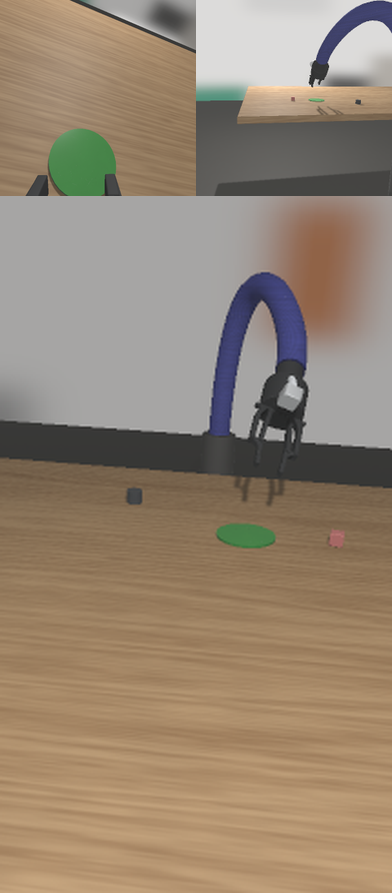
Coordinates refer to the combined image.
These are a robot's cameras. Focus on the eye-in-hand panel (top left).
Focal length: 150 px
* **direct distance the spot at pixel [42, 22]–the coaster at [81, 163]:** 17 inches
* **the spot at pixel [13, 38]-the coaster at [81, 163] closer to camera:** the coaster at [81, 163]
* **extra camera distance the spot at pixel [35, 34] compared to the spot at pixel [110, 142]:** 6 inches
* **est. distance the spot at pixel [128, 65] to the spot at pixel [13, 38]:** 12 inches
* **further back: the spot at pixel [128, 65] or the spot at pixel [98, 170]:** the spot at pixel [128, 65]
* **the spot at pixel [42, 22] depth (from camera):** 17 inches
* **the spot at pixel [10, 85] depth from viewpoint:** 9 inches
